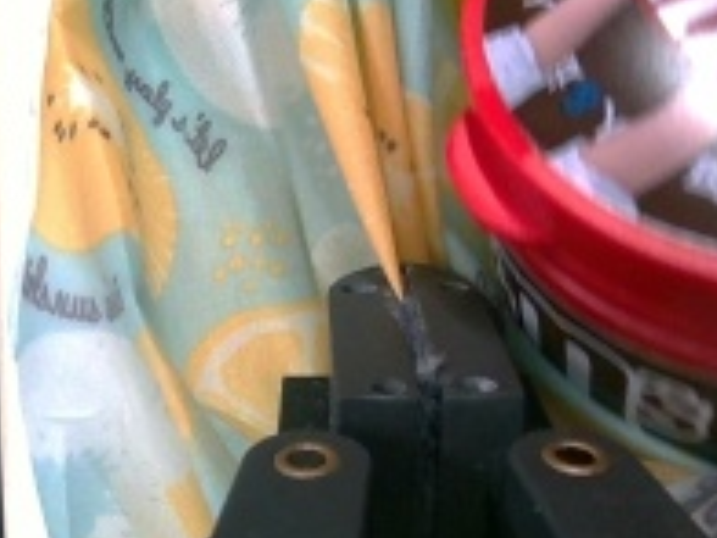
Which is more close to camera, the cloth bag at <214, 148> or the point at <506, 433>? the point at <506, 433>
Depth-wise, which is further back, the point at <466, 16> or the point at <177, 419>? the point at <177, 419>
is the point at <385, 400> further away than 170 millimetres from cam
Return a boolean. false
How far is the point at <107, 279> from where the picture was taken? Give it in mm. 124 millimetres
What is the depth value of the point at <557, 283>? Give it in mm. 66 millimetres
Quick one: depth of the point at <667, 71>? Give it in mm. 67 millimetres
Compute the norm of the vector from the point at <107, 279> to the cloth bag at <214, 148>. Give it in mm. 29 millimetres
